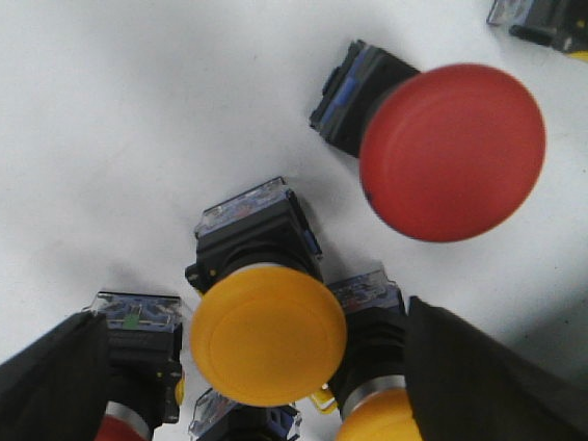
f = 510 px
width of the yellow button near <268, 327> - 0.038 metres
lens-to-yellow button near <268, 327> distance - 0.121 metres
